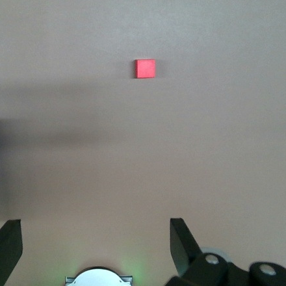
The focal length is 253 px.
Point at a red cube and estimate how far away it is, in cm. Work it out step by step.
Position in the image: (145, 69)
Endpoints: (134, 68), (155, 68)
Apparent span = 155 - 134 = 21 px
Real span ~ 4.1 cm
Distance = focal length * real span / apparent span = 253 * 4.1 / 21 = 49.4 cm
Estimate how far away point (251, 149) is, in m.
0.59
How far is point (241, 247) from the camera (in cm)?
67.7
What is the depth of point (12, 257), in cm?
13.6
